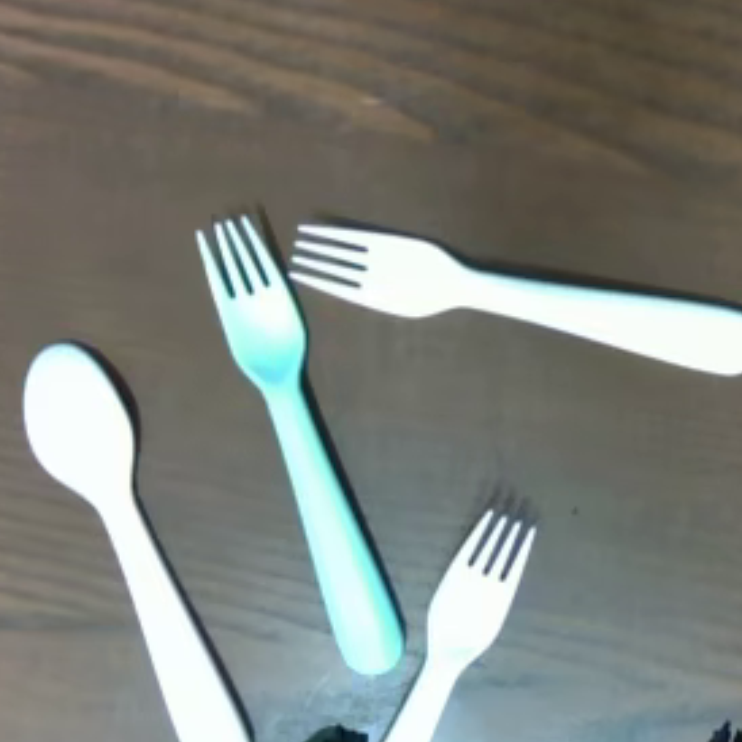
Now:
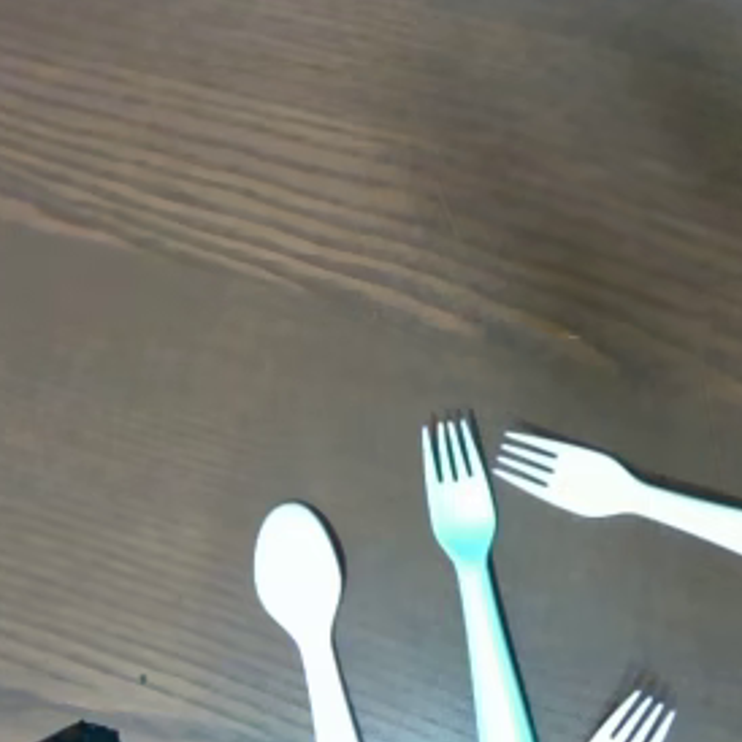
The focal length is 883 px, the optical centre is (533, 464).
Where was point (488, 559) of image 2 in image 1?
[302, 381]
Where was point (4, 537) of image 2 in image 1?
out of view
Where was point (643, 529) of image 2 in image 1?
[480, 324]
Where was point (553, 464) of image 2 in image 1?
[364, 260]
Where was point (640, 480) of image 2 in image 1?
[469, 268]
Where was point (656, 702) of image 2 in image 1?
[513, 521]
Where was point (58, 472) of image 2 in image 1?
out of view
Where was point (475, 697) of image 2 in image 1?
[309, 541]
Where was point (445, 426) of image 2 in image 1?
[224, 228]
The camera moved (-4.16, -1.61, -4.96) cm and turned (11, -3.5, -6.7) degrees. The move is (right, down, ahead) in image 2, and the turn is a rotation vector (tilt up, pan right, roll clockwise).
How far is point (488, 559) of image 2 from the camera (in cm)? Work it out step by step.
In image 1: (302, 381)
Lens distortion: small
Corrected for the turn = (302, 381) rotated by (-11, 3.5, 6.7) degrees = (360, 528)
Disparity in x = 360 - 488 = -128 px
Pixels from centre = 360 - 533 = -173 px
Depth = (focal length × move right - pixels from centre × move ahead) / disparity = (883 × (-4.16) - (-173) × (-4.96)) / (-128) = (-3673.28 - 858.08) / (-128) = -4531.36 / (-128) = 35.4 cm
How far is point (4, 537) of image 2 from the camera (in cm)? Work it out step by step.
In image 1: out of view, so can't triangulate
Depth ≈ 36.1 cm
